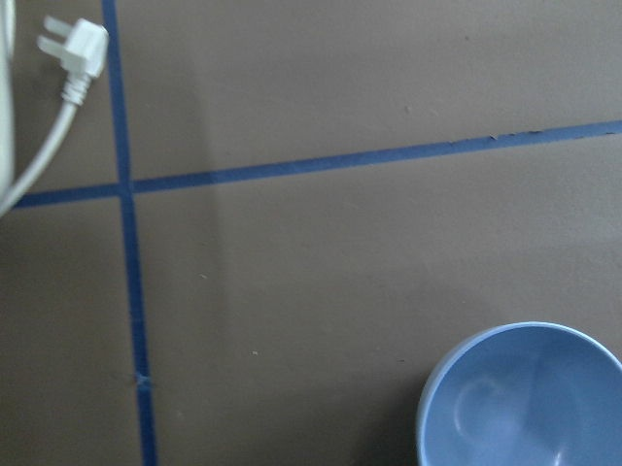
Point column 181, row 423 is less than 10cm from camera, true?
No.
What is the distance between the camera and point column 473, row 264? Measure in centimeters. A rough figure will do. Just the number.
32
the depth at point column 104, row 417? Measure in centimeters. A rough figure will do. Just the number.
30
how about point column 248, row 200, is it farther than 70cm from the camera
No.
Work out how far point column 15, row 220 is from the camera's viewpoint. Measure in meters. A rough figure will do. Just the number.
0.31
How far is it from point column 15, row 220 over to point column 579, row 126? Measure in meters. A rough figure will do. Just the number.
0.41
